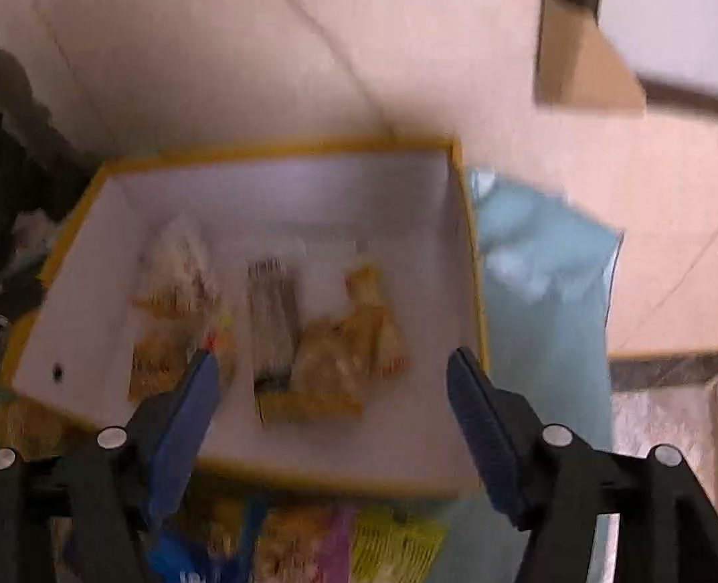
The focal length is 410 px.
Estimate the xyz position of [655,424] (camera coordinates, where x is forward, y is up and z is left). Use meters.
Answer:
(0.895, -0.397, -0.835)

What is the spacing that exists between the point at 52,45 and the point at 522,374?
563 mm

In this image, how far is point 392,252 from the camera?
36.6 centimetres

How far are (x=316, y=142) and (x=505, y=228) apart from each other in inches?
7.09

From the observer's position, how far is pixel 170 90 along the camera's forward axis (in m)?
0.35

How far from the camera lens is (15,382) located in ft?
0.73

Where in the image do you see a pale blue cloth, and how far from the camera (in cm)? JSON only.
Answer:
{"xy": [549, 268], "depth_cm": 32.8}

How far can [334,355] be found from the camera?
0.30m

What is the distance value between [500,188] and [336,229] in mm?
161

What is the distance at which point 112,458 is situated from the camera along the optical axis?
6.6 centimetres

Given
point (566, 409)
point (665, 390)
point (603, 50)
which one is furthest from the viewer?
point (665, 390)

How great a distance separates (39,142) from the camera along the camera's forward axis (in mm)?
430

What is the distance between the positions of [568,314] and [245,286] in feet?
0.93

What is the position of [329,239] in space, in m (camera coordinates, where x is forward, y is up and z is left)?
(0.379, 0.048, 0.027)

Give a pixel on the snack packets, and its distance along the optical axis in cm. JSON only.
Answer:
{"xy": [328, 355], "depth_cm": 30.2}

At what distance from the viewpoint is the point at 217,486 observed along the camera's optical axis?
10.29 inches

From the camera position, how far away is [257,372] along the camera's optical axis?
0.31 meters

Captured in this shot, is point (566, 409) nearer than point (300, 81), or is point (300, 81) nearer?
point (566, 409)

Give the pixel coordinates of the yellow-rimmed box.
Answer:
(465, 241)

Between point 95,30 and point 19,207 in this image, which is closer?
point 95,30
